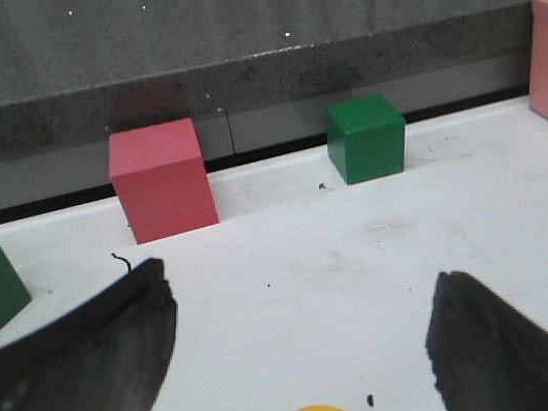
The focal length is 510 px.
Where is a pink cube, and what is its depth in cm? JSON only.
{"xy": [157, 166], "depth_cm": 33.2}
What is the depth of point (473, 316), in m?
0.093
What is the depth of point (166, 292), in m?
0.103
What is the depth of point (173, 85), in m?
0.376
